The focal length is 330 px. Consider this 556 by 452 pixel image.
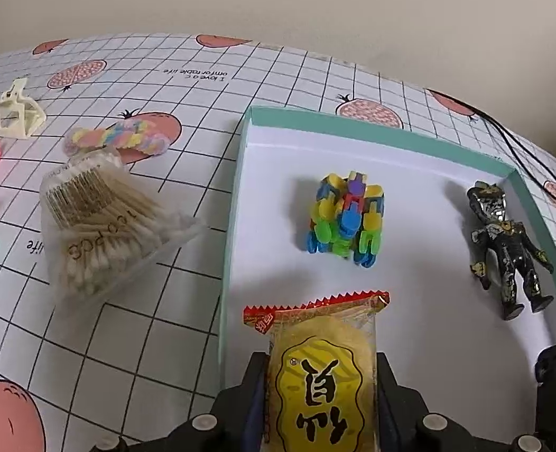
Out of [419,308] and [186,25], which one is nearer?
[419,308]

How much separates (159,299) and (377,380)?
0.364 ft

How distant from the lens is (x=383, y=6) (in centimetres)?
32.6

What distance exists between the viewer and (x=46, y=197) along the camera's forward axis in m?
0.136

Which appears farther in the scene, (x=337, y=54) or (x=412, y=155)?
(x=337, y=54)

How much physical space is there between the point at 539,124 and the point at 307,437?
53.2 centimetres

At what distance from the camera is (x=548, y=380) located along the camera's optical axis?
0.379 ft

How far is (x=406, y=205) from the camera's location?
0.212 meters

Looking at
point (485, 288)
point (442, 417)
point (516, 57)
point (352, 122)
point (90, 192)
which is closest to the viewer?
point (442, 417)

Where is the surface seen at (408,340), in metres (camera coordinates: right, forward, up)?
(0.068, 0.152, -0.059)

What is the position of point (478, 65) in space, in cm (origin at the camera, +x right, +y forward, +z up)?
(25.8, 34.3, 23.3)

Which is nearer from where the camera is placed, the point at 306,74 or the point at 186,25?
the point at 306,74

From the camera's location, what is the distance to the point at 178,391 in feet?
0.415

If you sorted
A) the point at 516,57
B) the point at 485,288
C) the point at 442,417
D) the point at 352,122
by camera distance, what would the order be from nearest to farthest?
the point at 442,417 < the point at 485,288 < the point at 352,122 < the point at 516,57

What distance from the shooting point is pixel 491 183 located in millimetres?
243

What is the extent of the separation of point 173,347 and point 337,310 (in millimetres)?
81

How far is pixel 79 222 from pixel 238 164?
87 millimetres

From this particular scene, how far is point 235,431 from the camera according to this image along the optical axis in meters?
0.070

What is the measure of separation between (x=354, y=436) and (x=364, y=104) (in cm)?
28.8

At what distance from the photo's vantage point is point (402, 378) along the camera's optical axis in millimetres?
139

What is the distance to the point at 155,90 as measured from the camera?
269 millimetres

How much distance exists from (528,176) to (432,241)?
0.219 metres

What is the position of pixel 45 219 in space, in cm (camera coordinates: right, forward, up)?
(-11.7, 13.2, 0.9)
